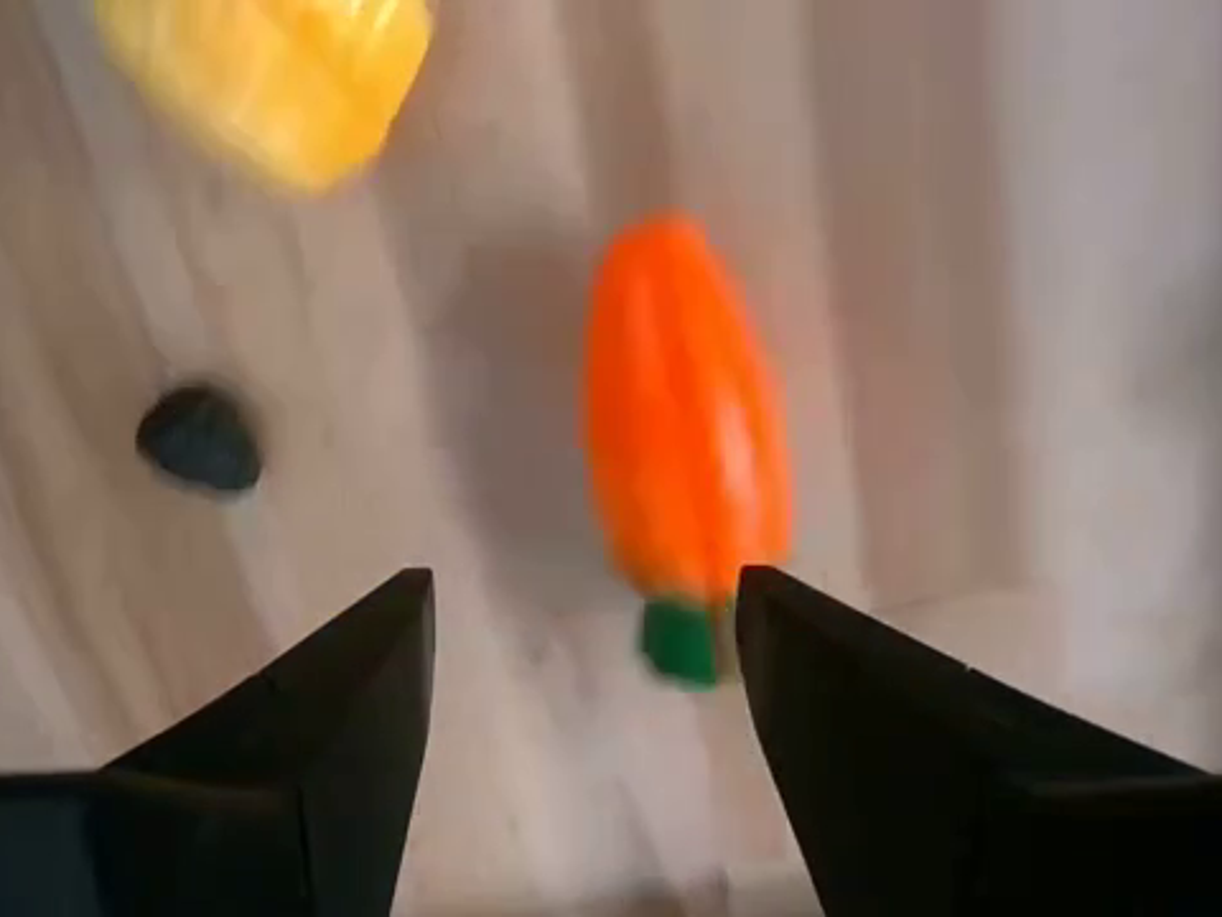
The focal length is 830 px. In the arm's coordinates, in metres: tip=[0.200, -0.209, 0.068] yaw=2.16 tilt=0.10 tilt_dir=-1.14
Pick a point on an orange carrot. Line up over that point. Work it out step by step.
Orange carrot: at (688, 439)
Going straight down, the gripper lands at: (601, 468)
Offset right in the picture ~ 0.015 m
Offset up in the picture ~ 0.008 m
Picture right, in the arm's axes = (cos(yaw), sin(yaw)) = (cos(2.16), sin(2.16)) = (-0.556, 0.831)
Picture up, in the arm's axes = (-sin(yaw), cos(yaw)) = (-0.831, -0.556)
Move = offset right * picture right + offset up * picture up = 0.015 * (-0.556, 0.831) + 0.008 * (-0.831, -0.556) = (-0.015, 0.008) m
Goal = tip + move = (0.200, -0.209) + (-0.015, 0.008) = (0.185, -0.201) m
Distance to move = sqrt((-0.015)**2 + 0.008**2) = 0.017 m
Lined up to begin with (within 0.02 m)? 0.017 < 0.02, so yes
